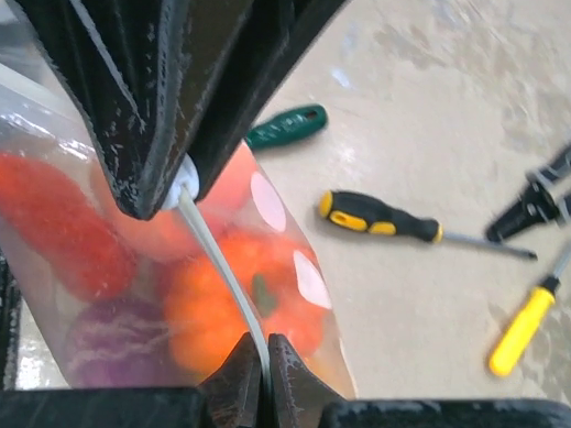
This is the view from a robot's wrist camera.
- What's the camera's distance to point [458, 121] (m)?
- 0.442 metres
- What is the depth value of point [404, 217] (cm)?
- 38.1 centimetres
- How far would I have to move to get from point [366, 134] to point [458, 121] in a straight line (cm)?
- 9.2 centimetres
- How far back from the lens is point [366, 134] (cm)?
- 41.8 centimetres
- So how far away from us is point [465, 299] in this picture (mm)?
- 397 millimetres
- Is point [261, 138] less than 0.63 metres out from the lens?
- yep
